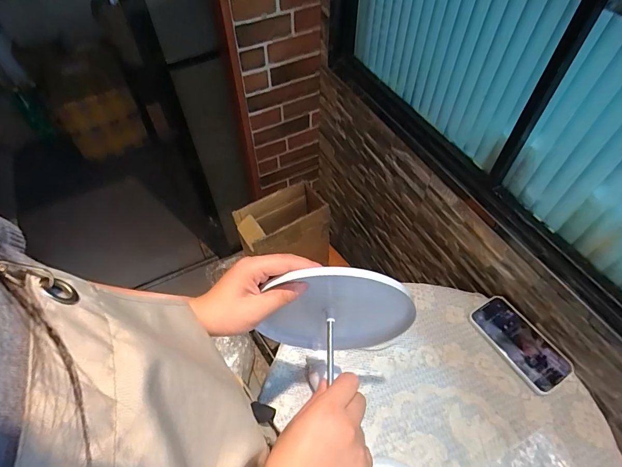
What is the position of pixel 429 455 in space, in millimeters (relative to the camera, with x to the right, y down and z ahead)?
(178, 333, 554)

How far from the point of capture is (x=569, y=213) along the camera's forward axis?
0.587m

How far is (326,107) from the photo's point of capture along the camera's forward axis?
106.9 centimetres

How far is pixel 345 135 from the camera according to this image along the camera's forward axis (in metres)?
1.017

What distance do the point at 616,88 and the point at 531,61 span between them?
0.147 meters

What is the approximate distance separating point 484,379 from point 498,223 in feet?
0.882

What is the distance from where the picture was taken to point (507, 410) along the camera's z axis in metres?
0.584

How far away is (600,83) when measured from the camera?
474 millimetres

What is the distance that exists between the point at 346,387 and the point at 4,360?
0.267 meters

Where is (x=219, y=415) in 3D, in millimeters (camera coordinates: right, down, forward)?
(-68, 136, 276)

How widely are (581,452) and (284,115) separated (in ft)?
3.213

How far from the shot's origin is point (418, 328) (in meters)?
0.665

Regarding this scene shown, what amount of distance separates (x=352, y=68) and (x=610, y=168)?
633 millimetres

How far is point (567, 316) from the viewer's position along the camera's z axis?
59.7cm

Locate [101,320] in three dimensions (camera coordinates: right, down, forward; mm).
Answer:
(-125, 52, 220)

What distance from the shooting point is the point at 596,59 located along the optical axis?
18.32 inches

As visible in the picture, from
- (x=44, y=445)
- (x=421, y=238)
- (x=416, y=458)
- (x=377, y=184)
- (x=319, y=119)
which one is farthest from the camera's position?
(x=319, y=119)

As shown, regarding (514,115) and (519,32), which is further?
(514,115)

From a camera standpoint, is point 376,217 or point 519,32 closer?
point 519,32

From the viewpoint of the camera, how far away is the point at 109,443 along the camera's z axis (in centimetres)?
18.2

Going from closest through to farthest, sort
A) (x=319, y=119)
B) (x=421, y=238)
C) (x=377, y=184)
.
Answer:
(x=421, y=238) → (x=377, y=184) → (x=319, y=119)

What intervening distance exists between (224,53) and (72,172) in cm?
157.5

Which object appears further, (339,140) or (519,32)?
(339,140)
